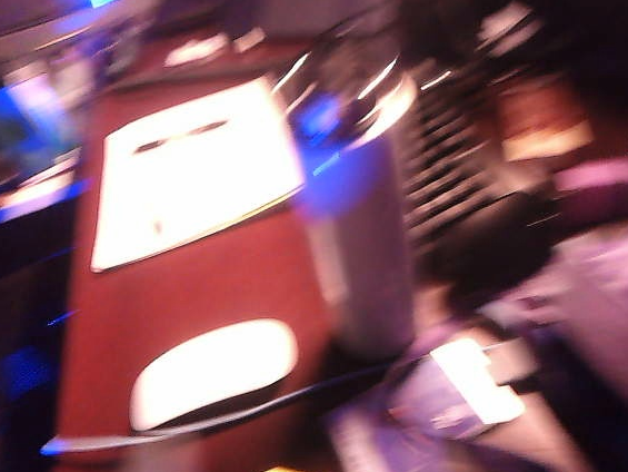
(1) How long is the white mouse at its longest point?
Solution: around 127 millimetres
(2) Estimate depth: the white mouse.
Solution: around 371 millimetres
